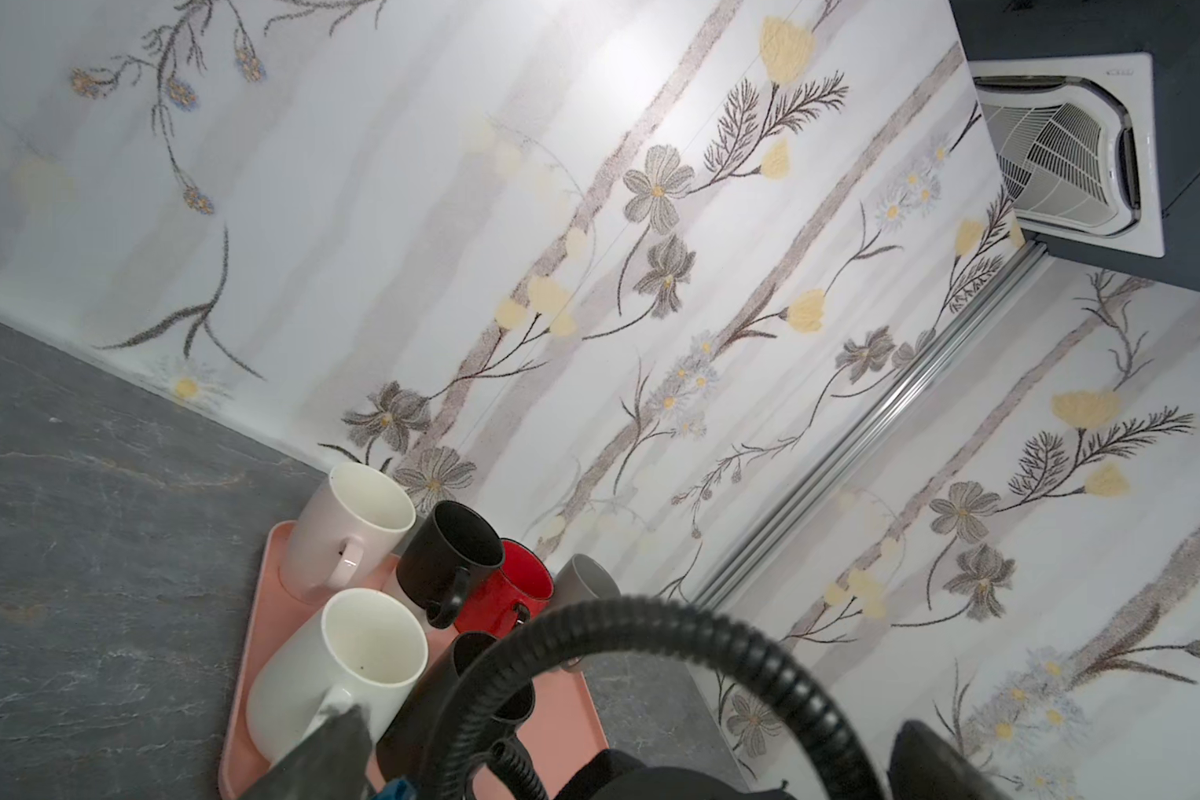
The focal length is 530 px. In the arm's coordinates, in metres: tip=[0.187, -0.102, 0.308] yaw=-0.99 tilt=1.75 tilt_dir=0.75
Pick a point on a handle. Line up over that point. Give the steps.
Handle: pixel (350, 553)
Where the gripper would land: (622, 746)
Offset right in the image ≈ -0.088 m
Offset up in the image ≈ 0.308 m
Image right, in the arm's axes = (cos(yaw), sin(yaw)) = (cos(-0.99), sin(-0.99)) = (0.549, -0.836)
Image up, in the arm's axes = (-sin(yaw), cos(yaw)) = (0.836, 0.549)
Move = offset right * image right + offset up * image up = -0.088 * (0.549, -0.836) + 0.308 * (0.836, 0.549) = (0.209, 0.243) m
Goal = tip + move = (0.187, -0.102) + (0.209, 0.243) = (0.396, 0.141) m
Length of the move = sqrt(0.209^2 + 0.243^2) = 0.321 m
Lined up to begin with (within 0.02 m)? 0.321 >= 0.02, so no
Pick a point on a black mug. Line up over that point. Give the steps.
Black mug: pixel (454, 556)
Where the gripper would land: (622, 746)
Offset right in the image ≈ -0.022 m
Offset up in the image ≈ 0.383 m
Image right, in the arm's axes = (cos(yaw), sin(yaw)) = (cos(-0.99), sin(-0.99)) = (0.549, -0.836)
Image up, in the arm's axes = (-sin(yaw), cos(yaw)) = (0.836, 0.549)
Move = offset right * image right + offset up * image up = -0.022 * (0.549, -0.836) + 0.383 * (0.836, 0.549) = (0.308, 0.229) m
Goal = tip + move = (0.187, -0.102) + (0.308, 0.229) = (0.495, 0.127) m
Length of the move = sqrt(0.308^2 + 0.229^2) = 0.384 m
Lined up to begin with (within 0.02 m)? 0.384 >= 0.02, so no
